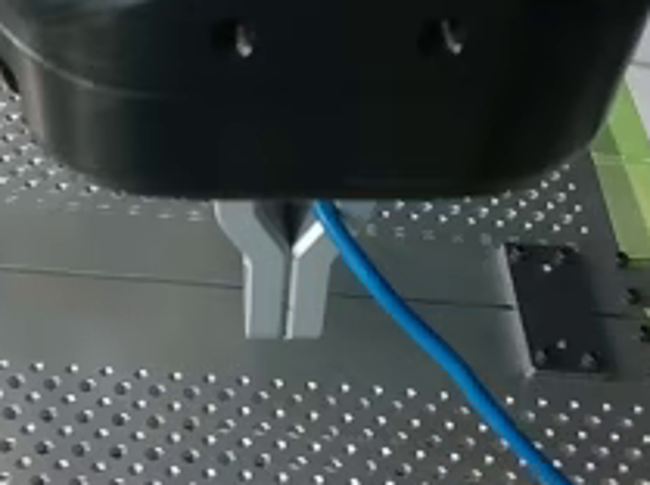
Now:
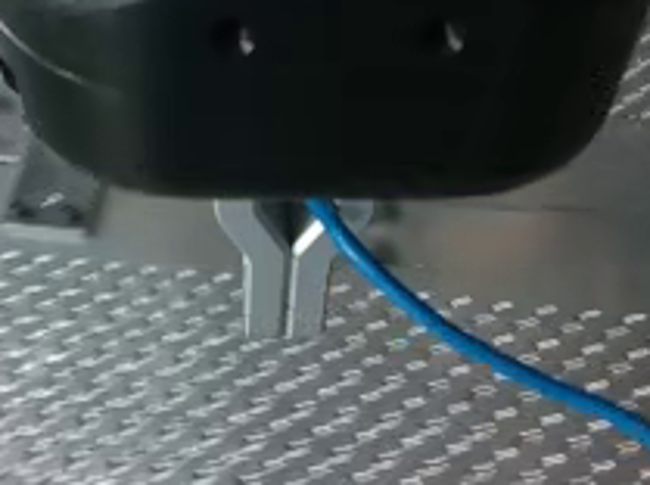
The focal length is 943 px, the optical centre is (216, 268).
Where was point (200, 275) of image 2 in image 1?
out of view
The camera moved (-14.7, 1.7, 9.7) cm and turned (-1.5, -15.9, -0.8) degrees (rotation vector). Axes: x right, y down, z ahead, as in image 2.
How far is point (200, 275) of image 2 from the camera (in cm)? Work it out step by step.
Same point in image 1: out of view, so can't triangulate
Estimated depth ≈ 49.3 cm
